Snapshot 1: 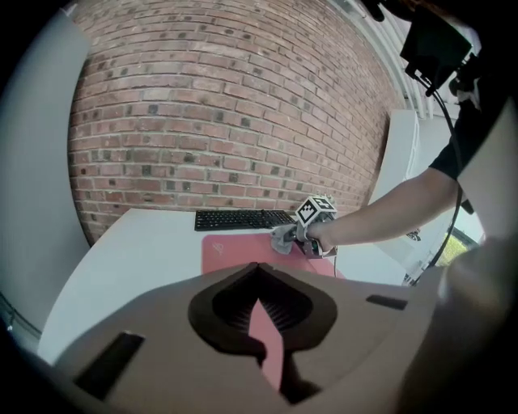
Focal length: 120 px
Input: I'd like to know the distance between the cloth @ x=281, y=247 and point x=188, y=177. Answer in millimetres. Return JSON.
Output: {"answer_mm": 449}
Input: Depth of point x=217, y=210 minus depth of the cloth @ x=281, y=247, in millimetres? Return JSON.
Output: {"answer_mm": 106}
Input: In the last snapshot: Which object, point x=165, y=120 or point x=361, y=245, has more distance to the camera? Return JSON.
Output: {"answer": "point x=361, y=245"}
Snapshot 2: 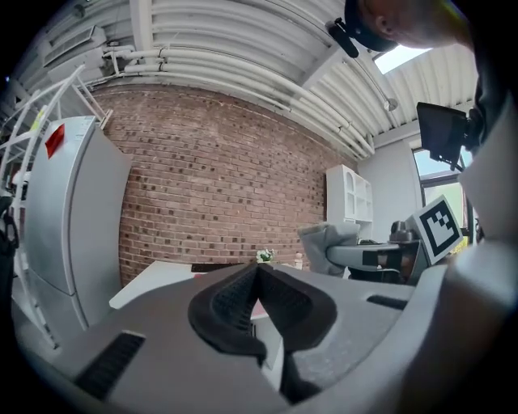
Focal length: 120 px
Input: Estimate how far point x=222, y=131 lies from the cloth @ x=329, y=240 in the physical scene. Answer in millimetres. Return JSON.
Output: {"answer_mm": 1282}
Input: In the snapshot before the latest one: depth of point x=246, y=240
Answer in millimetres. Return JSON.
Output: {"answer_mm": 403}
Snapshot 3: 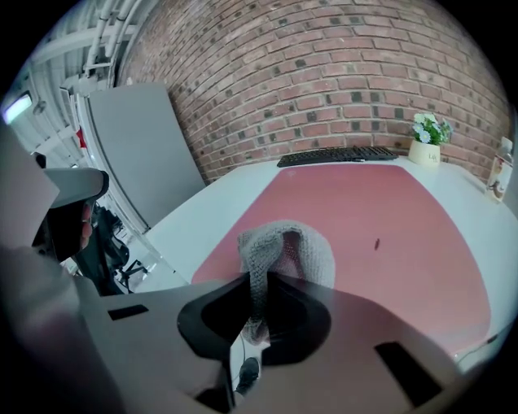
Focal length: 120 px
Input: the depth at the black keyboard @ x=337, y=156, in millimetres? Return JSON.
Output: {"answer_mm": 362}
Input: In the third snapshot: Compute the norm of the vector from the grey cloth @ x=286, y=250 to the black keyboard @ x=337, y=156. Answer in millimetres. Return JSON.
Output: {"answer_mm": 420}
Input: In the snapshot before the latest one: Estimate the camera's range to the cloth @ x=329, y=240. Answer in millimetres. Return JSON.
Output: {"answer_mm": 166}
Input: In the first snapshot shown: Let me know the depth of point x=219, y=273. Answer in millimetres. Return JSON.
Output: {"answer_mm": 88}
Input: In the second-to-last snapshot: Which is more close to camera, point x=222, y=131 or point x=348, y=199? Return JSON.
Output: {"answer": "point x=222, y=131"}
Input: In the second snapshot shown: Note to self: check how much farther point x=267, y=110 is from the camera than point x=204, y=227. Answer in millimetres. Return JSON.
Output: {"answer_mm": 374}
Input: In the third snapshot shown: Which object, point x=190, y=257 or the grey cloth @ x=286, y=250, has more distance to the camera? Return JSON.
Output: {"answer": "point x=190, y=257"}
